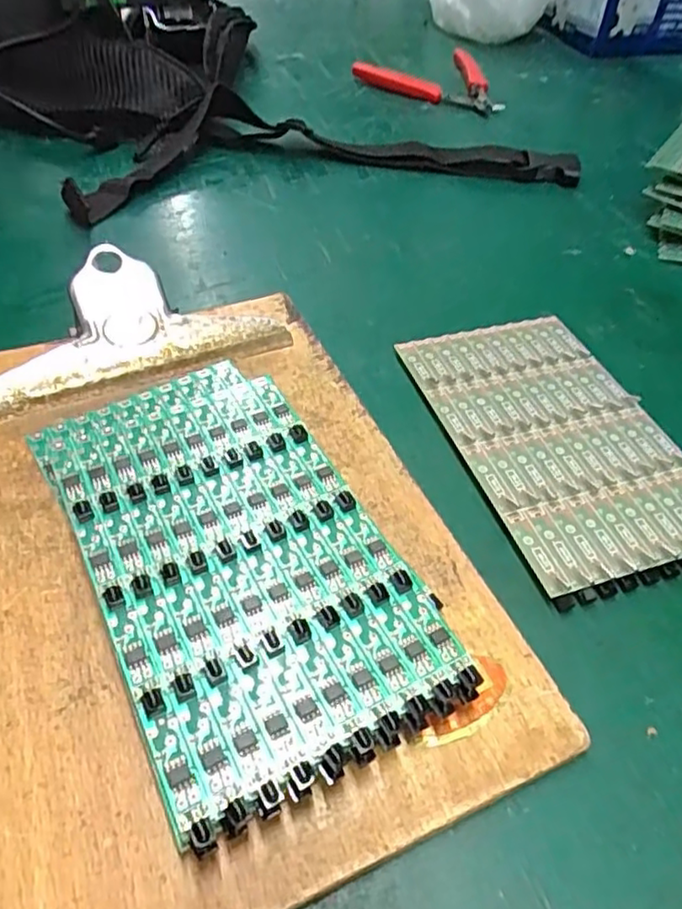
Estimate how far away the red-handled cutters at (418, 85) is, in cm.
50.8
